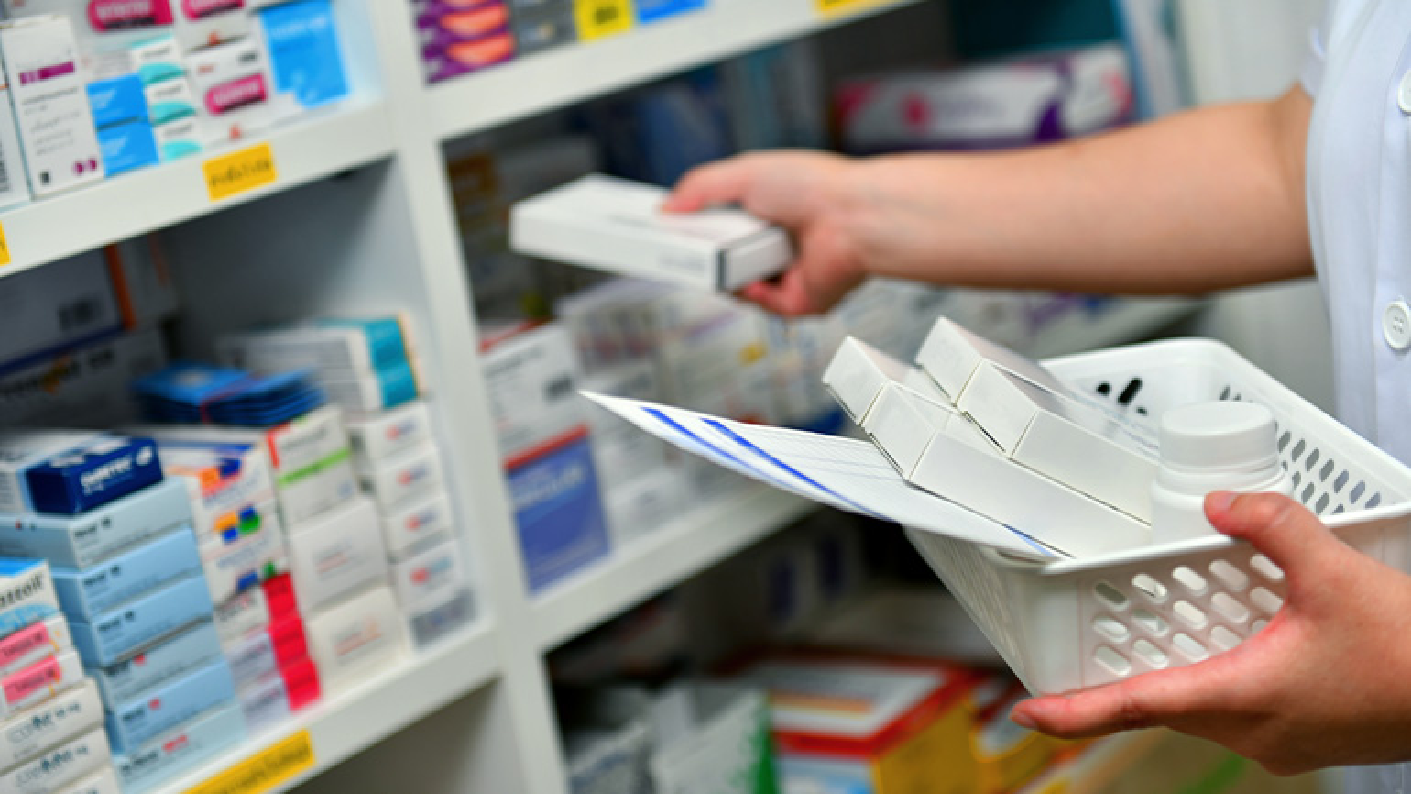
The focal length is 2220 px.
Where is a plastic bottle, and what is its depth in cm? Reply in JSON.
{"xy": [1212, 464], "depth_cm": 75.5}
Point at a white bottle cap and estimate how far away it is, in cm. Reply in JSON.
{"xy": [1219, 437], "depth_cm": 75.1}
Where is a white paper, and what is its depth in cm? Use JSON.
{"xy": [818, 470], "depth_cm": 74.9}
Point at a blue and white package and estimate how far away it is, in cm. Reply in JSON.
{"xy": [557, 512], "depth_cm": 111.9}
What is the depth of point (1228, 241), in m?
1.053
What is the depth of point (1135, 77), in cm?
147.9
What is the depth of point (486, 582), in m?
1.061
